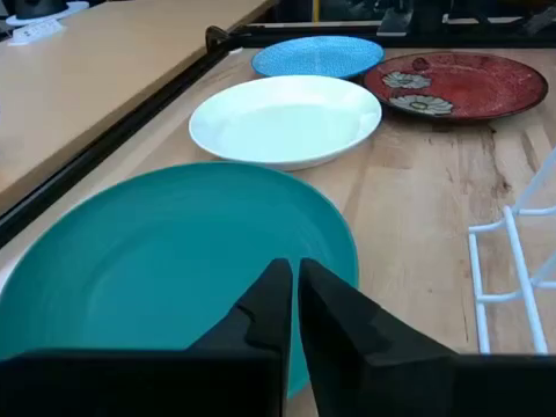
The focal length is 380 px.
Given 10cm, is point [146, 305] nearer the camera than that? no
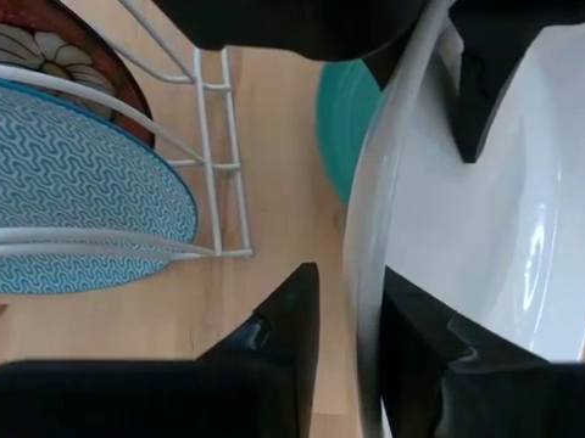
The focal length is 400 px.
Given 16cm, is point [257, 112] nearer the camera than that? no
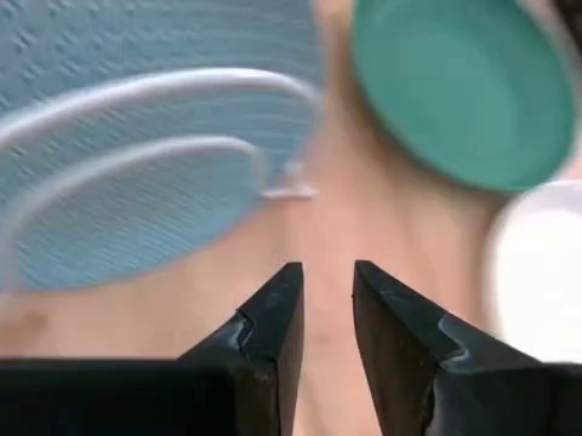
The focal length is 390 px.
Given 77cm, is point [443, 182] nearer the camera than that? yes
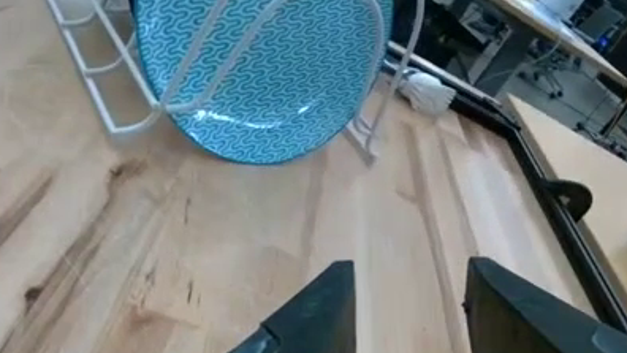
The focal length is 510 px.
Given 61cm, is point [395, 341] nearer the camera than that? yes
